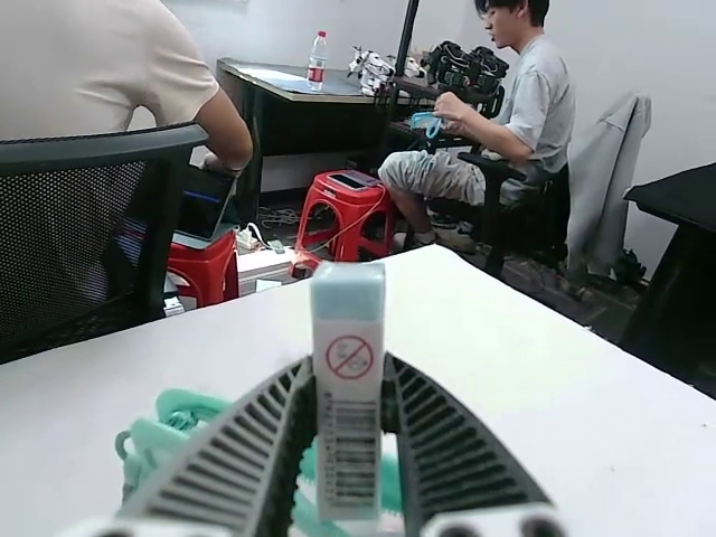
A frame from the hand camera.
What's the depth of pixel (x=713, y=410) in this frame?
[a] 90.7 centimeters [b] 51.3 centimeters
b
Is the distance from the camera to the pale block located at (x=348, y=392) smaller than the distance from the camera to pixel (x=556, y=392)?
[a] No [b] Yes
b
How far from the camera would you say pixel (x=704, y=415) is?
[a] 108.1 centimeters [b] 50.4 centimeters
b
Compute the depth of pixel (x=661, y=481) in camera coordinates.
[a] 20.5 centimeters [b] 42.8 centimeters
b
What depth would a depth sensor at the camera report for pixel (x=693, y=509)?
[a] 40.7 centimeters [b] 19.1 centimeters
a
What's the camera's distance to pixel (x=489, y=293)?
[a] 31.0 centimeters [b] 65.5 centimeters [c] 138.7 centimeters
b
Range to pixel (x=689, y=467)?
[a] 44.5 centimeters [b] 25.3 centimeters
a
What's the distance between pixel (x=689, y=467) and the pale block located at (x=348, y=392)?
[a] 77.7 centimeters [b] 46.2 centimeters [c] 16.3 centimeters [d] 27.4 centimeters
b
